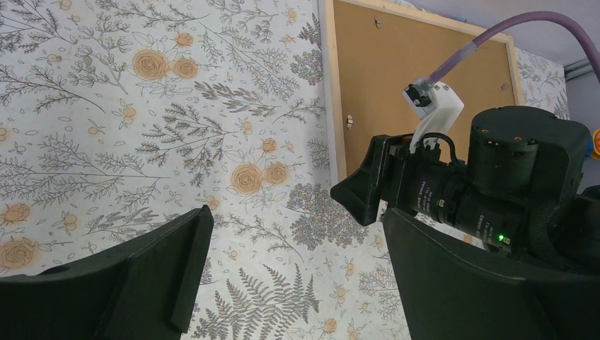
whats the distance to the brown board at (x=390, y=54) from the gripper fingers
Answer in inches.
~17.5 inches.
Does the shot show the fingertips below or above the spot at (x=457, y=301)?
Above.
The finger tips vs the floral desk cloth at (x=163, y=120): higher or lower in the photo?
Lower.
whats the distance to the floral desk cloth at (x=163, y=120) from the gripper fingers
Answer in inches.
~11.1 inches.
